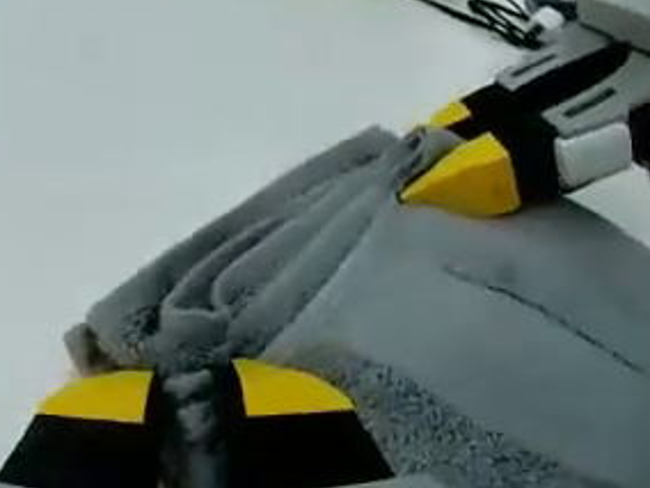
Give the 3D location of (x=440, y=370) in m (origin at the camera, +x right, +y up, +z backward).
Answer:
(0.035, -0.038, -0.138)

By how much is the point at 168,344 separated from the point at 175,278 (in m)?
0.024

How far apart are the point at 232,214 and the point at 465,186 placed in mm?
93

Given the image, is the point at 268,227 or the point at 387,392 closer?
the point at 387,392

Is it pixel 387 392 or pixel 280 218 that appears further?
pixel 280 218

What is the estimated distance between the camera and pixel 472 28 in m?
0.487

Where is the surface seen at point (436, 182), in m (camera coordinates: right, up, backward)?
(0.045, 0.023, -0.189)

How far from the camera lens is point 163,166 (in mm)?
187

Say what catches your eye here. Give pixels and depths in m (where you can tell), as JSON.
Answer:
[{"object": "grey towel", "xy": [456, 335], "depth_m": 0.147}, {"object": "black cable", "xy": [449, 1]}]

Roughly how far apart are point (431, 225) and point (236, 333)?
0.089m

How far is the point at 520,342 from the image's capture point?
15.1 centimetres

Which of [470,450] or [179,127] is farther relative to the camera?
[179,127]

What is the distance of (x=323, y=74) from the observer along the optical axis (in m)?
0.286

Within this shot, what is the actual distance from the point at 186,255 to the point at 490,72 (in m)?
0.359

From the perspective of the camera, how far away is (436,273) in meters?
0.164

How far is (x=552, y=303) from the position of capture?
0.532ft

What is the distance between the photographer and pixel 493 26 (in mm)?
505

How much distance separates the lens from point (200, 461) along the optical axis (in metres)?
0.106
